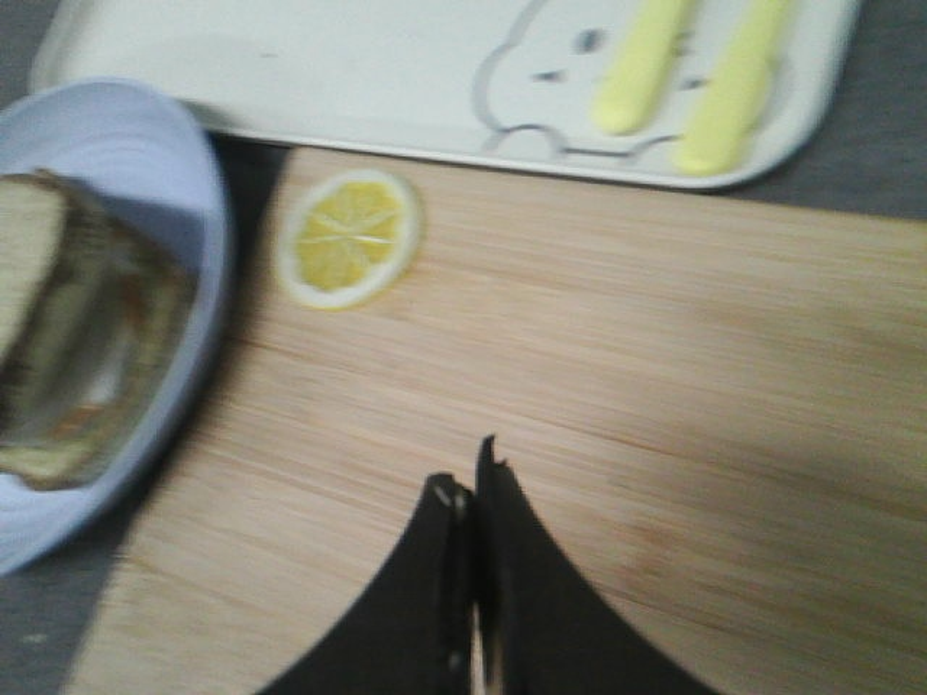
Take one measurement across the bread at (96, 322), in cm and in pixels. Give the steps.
True size ≈ 10.4 cm
Endpoints: (96, 201), (96, 475)
Size in the image = 475 − 201 = 274 px
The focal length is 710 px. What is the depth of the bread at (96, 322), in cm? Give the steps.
Distance = focal length × true size / size in the image = 710 × 10.4 / 274 = 26.9 cm
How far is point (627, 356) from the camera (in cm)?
23.2
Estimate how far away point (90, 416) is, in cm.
27.4
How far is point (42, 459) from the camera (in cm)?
27.6
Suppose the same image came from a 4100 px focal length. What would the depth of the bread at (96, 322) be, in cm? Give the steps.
Distance = focal length × true size / size in the image = 4100 × 10.4 / 274 = 155.6 cm
